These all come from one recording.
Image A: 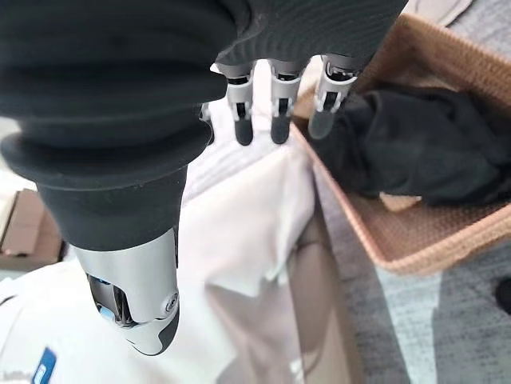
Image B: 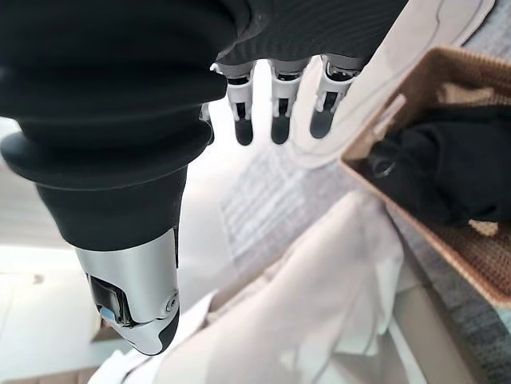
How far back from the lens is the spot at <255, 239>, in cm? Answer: Looks like 114.7 cm.
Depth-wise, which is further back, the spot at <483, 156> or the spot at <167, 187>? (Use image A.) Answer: The spot at <483, 156> is farther.
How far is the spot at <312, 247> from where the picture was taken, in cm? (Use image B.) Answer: Roughly 50.3 cm.
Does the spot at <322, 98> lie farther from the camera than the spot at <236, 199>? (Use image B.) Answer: no
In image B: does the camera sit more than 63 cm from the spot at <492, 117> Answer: no
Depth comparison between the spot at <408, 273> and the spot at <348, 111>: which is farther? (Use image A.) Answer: The spot at <348, 111> sits farther back.
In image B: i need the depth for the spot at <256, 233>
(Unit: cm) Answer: Roughly 114.2 cm.
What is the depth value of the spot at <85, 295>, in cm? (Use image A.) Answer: About 41.3 cm.
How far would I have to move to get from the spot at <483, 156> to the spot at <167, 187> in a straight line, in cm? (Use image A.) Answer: Around 45.7 cm.
